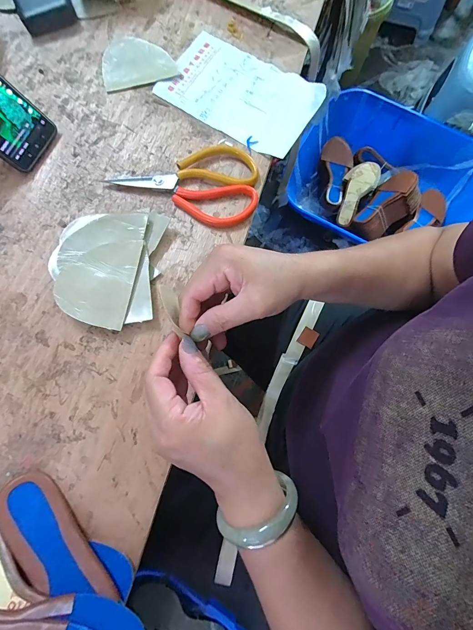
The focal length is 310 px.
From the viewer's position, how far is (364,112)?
105.2 cm

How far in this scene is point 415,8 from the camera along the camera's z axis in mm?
1187

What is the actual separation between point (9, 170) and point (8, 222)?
0.073 m

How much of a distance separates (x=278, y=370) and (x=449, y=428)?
12.20 inches

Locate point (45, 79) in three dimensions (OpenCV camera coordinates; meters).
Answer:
(-0.267, -0.328, 0.435)

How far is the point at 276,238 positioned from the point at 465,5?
1.312 meters

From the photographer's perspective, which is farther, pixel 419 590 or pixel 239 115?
pixel 239 115

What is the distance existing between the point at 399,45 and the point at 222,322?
5.515 feet

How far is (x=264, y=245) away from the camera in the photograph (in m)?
1.130

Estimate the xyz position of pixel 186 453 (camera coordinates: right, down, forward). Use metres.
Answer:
(-0.035, 0.097, 0.217)

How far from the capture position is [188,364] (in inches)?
9.64

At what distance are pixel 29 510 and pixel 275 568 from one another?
24.2 cm

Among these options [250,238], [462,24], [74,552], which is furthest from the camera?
[462,24]

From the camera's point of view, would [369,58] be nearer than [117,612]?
No

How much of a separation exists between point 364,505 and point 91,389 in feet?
0.944

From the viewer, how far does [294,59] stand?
0.436 metres

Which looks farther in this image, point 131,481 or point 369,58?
point 369,58

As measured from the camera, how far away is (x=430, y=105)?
118.0cm

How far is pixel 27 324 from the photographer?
0.360 metres

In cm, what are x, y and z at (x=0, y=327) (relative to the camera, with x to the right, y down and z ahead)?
(-27.3, 1.4, 36.0)

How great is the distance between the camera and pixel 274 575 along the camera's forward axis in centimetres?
24.7

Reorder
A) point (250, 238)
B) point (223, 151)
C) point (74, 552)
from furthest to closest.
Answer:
point (250, 238)
point (223, 151)
point (74, 552)

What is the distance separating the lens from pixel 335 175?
3.415 feet
